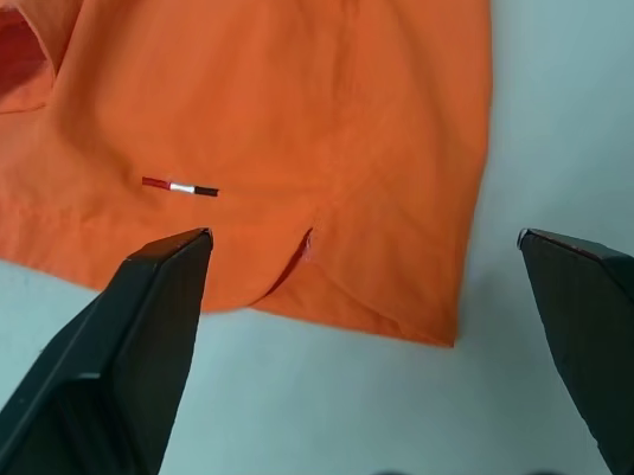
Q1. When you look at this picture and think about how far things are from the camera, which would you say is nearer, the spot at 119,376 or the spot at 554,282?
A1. spot at 119,376

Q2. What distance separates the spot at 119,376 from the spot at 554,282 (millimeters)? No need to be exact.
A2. 78

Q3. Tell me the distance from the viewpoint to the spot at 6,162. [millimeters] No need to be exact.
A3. 209

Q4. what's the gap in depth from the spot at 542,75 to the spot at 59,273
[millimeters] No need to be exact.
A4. 39

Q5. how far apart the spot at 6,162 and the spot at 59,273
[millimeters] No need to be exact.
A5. 58

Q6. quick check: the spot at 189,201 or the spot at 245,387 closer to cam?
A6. spot at 245,387

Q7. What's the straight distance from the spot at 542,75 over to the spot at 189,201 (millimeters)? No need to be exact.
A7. 141

